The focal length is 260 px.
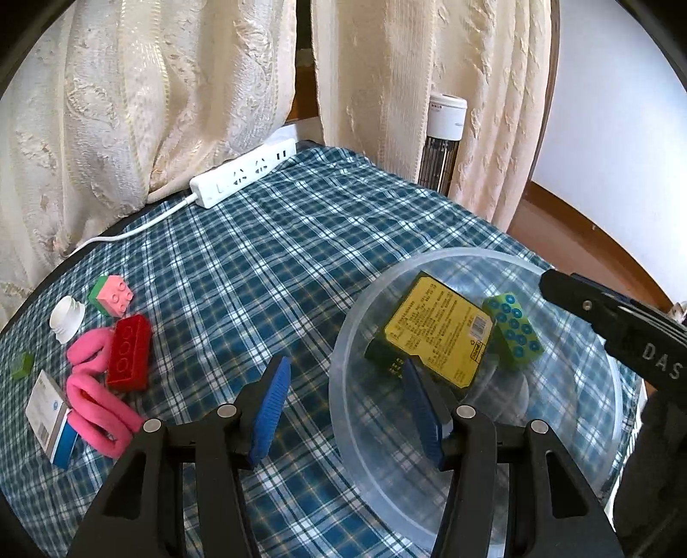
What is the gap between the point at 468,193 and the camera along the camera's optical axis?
0.90 metres

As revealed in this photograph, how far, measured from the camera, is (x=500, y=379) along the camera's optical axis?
0.16m

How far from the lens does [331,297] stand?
0.696ft

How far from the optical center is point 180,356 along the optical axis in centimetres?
17.6

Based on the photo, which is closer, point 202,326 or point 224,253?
point 202,326

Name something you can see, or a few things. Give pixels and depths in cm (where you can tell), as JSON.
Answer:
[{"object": "power strip", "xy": [243, 178], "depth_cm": 34.4}, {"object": "small white-and-blue box", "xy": [47, 419]}, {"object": "red brick", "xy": [129, 352], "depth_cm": 15.5}, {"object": "pink-and-green brick", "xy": [110, 296]}, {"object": "white cap", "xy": [67, 320]}, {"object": "small green cube", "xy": [22, 365]}]

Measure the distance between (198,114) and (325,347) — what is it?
16.04 inches

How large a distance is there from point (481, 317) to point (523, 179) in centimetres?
130.2

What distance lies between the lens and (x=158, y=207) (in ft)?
1.10

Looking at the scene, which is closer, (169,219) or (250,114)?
(250,114)

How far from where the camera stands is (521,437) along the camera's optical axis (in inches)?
2.38

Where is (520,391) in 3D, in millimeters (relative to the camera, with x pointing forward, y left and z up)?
(150, -130, -74)

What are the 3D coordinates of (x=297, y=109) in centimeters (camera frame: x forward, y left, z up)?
(42.9, 9.0, 35.7)

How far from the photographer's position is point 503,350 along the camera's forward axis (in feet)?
0.53

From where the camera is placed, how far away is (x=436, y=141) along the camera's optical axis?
1.583 feet

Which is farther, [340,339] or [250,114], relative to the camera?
[250,114]

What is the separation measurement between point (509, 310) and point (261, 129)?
0.37 m

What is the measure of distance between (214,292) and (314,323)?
101 mm
